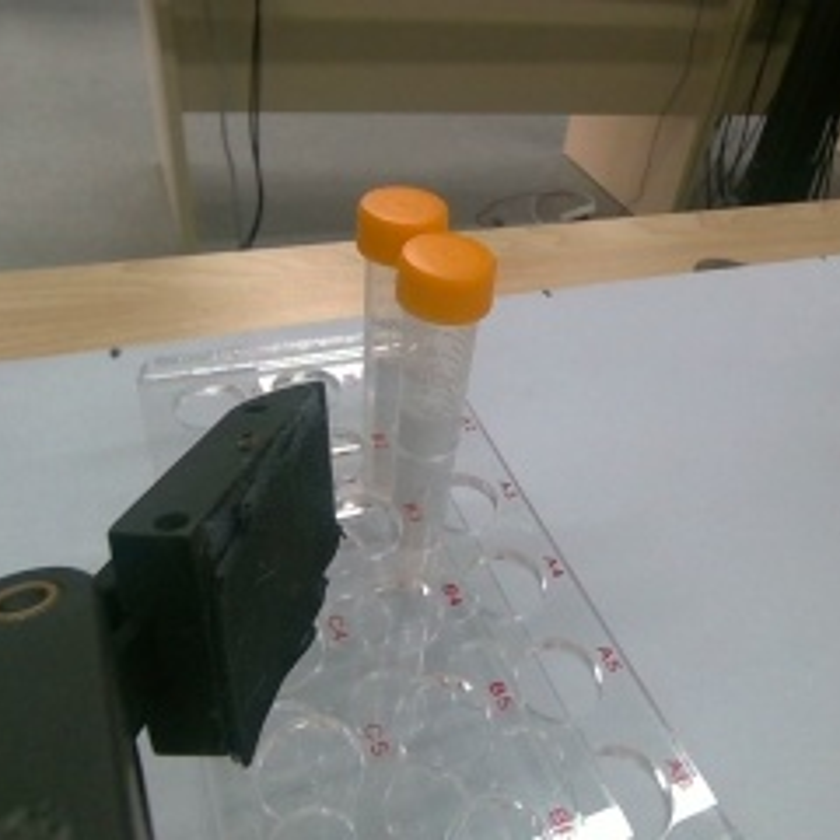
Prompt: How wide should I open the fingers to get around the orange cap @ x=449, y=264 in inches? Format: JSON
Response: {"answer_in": 0.8}

